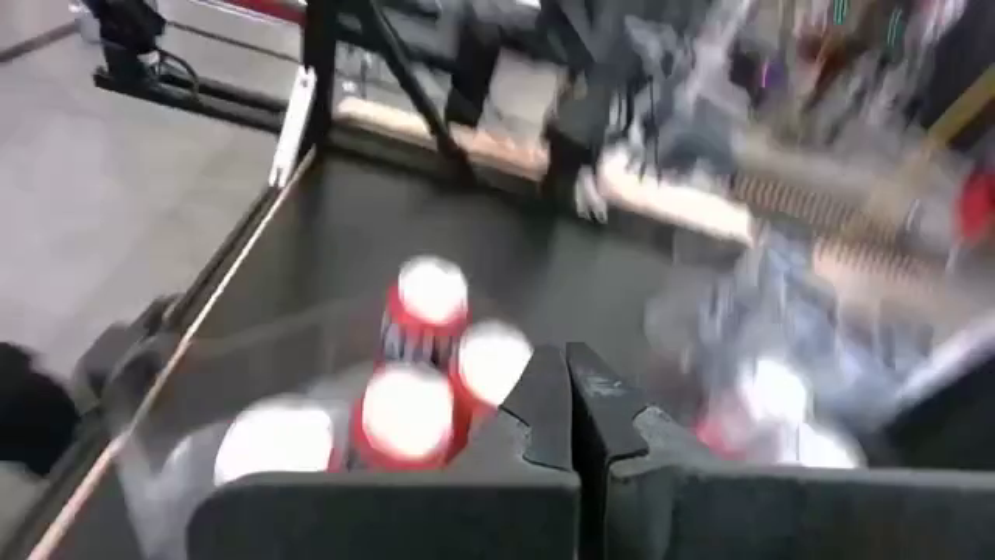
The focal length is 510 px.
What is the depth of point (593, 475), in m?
0.07
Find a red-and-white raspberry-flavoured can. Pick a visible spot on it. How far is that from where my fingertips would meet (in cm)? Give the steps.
Where the fingertips would meet: at (552, 367), depth ~ 10.9 cm
Red-and-white raspberry-flavoured can: at (426, 313), depth ~ 36.1 cm
Forward = object depth - fingertip depth = 36.1 - 10.9 = 25.2 cm
Right of the fingertips ~ -6.5 cm
Down from the fingertips ~ 0.4 cm
Straight-line distance = sqrt(forward**2 + right**2 + down**2) = sqrt(25.2**2 + (-6.5)**2 + 0.4**2) = 26.0 cm
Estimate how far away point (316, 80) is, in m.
0.64
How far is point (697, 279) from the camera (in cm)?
74.5
